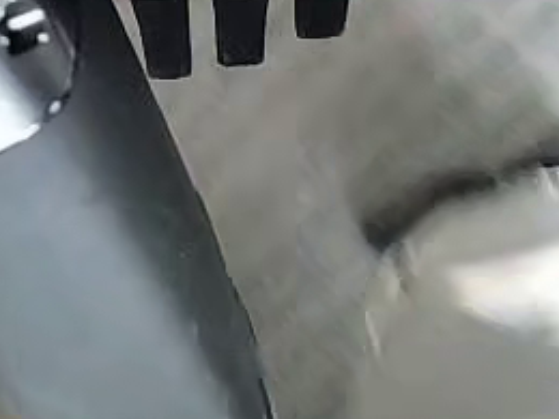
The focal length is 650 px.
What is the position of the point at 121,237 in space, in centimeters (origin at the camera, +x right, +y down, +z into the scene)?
(-2.0, 0.4, 7.9)

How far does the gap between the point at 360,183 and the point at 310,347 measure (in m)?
0.158

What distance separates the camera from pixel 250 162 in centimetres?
63.2

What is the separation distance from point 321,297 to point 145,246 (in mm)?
555

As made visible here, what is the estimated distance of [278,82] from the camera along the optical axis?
2.041 ft

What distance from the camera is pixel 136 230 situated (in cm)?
8.0

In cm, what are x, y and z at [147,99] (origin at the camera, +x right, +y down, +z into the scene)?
(-1.7, -1.4, 8.0)

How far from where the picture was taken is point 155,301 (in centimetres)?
8.6

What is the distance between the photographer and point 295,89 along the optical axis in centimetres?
62.0

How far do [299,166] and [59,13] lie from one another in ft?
1.845

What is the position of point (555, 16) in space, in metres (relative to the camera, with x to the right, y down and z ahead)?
(0.229, -0.166, 0.582)

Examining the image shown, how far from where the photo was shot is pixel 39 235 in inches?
2.82

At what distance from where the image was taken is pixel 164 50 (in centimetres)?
16.2

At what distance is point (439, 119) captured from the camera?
0.602m

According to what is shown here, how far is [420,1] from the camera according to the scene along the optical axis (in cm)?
59.5
